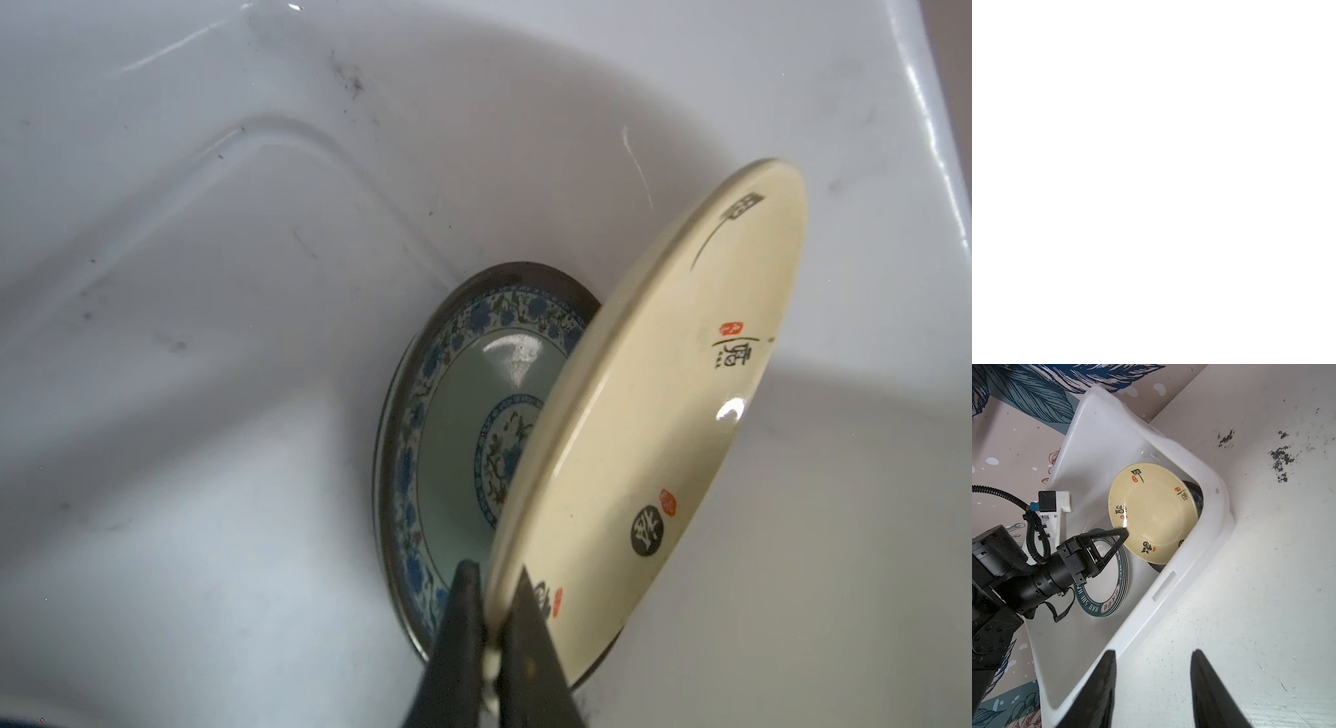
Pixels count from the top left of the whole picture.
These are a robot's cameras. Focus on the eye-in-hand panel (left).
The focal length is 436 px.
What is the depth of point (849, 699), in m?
0.138
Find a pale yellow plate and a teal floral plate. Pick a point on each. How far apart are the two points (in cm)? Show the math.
Pale yellow plate: at (662, 409), depth ~ 15.2 cm
Teal floral plate: at (460, 423), depth ~ 16.0 cm
Offset across the image ~ 7.1 cm
Depth offset = 16.0 - 15.2 = 0.8 cm
Total distance = sqrt(offset across the image**2 + depth offset**2) = sqrt(7.1**2 + 0.8**2) = 7.1 cm
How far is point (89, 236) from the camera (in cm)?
10.9
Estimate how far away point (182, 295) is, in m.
0.121
